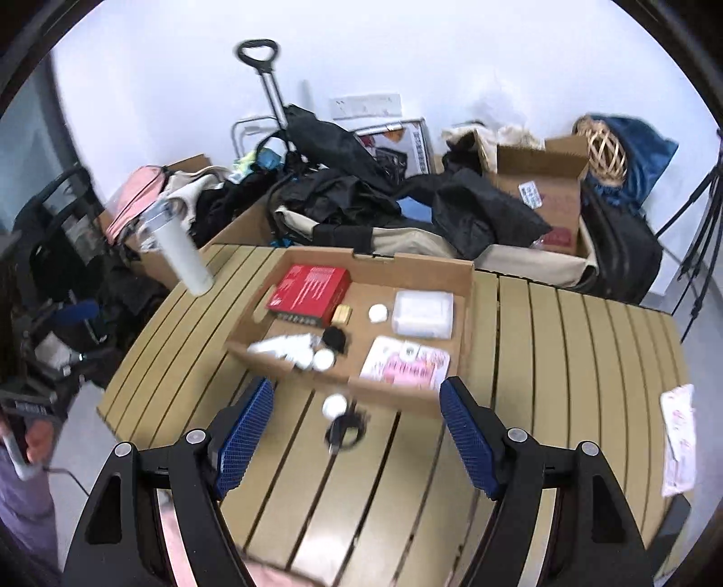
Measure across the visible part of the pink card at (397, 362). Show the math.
Actual size ≈ 10.6 cm
Edges: (367, 356), (446, 372)
Apparent size = sqrt((446 - 367)^2 + (372 - 356)^2) = 81 px
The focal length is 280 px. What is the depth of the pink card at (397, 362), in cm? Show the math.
Depth = focal length * actual size / apparent size = 280 * 10.6 / 81 = 36.6 cm
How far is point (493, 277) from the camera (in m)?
0.448
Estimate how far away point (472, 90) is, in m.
0.592
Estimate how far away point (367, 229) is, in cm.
56.8
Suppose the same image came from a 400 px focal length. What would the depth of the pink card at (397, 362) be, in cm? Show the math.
Depth = focal length * actual size / apparent size = 400 * 10.6 / 81 = 52.3 cm
